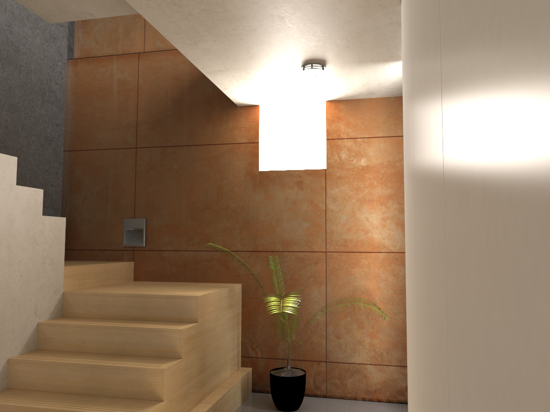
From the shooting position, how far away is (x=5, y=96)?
3.99 meters

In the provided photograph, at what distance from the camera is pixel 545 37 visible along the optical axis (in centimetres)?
30

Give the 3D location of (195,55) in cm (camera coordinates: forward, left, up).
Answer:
(316, 53, 100)

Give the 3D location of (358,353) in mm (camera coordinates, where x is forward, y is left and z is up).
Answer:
(3933, -690, -1222)

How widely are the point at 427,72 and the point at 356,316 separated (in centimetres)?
314

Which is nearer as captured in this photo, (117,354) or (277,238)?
(117,354)

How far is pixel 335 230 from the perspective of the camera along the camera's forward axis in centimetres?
405

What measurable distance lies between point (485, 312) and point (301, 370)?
11.6ft

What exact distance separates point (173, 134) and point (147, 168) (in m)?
0.41

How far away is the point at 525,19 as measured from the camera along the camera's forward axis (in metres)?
0.35

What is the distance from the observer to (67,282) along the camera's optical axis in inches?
138

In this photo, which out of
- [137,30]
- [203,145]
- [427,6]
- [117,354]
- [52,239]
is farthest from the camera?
[137,30]

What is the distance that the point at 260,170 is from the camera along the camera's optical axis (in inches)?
170

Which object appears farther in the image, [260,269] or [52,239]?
[260,269]

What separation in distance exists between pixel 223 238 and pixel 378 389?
5.97ft

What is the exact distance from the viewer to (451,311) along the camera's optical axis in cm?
75

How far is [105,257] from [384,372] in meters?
2.73

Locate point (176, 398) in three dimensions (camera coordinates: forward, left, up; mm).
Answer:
(2869, 590, -1160)

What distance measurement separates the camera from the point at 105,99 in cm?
465

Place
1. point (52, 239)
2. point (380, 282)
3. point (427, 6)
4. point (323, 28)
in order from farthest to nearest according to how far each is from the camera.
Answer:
point (380, 282)
point (52, 239)
point (323, 28)
point (427, 6)

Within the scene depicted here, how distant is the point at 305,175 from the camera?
415 centimetres

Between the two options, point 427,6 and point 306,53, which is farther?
point 306,53

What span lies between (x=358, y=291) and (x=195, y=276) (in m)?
1.45
